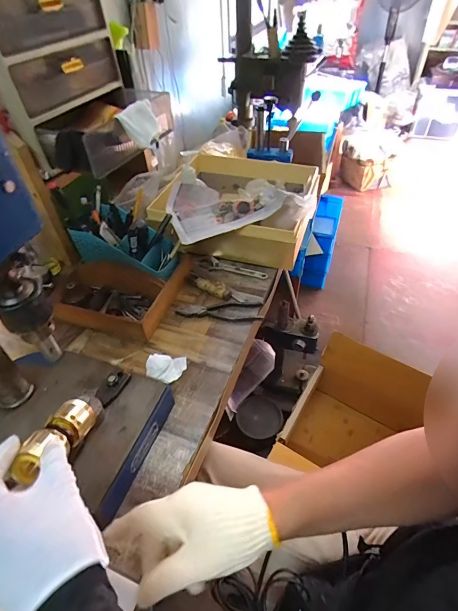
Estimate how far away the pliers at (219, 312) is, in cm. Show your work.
Edge pixels: (175, 312), (258, 312)
Real size parallel to the image plane ≈ 15.0 cm
Apparent size = 258 - 175 = 83 px
Focal length ≈ 350 px
Distance from the camera = focal length × real size / apparent size = 350 × 15.0 / 83 = 63.3 cm
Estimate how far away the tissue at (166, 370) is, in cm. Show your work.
Edge pixels: (145, 368), (187, 368)
Real size parallel to the image plane ≈ 6.5 cm
Apparent size = 187 - 145 = 42 px
Distance from the camera = focal length × real size / apparent size = 350 × 6.5 / 42 = 54.2 cm
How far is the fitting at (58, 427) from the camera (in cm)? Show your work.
Edge pixels: (11, 482), (98, 399)
Real size parallel to the image plane ≈ 12.2 cm
Apparent size = √((98 - 11)² + (482 - 399)²) = 120 px
Distance from the camera = focal length × real size / apparent size = 350 × 12.2 / 120 = 35.6 cm
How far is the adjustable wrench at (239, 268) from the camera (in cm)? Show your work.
Edge pixels: (210, 262), (266, 279)
Real size parallel to the image plane ≈ 11.9 cm
Apparent size = √((266 - 210)² + (279 - 262)²) = 59 px
Distance from the camera = focal length × real size / apparent size = 350 × 11.9 / 59 = 70.6 cm
